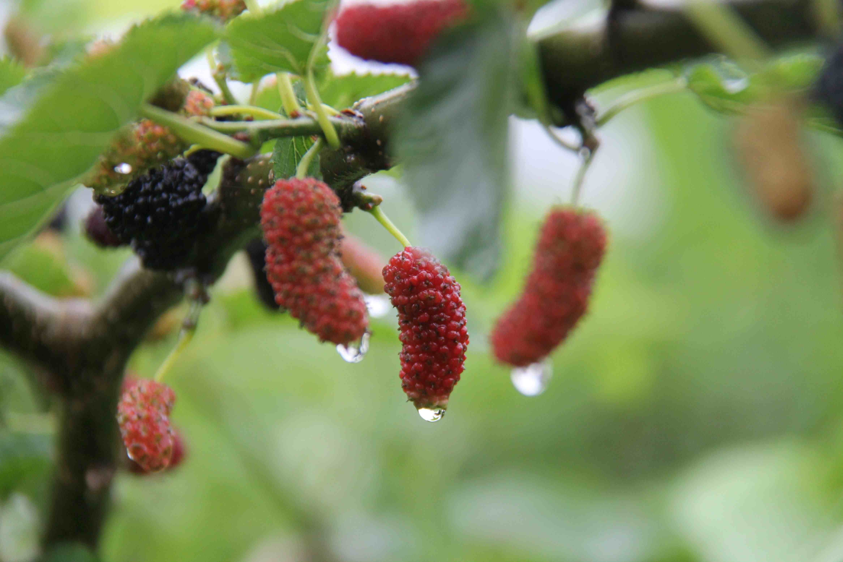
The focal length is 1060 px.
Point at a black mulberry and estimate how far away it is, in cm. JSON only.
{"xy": [159, 214], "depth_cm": 18.3}
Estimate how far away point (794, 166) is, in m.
0.13
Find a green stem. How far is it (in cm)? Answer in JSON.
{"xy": [281, 127], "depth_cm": 16.4}
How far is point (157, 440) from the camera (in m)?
0.18
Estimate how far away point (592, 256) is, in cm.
20.0
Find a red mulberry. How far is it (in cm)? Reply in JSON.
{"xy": [426, 325], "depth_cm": 16.0}
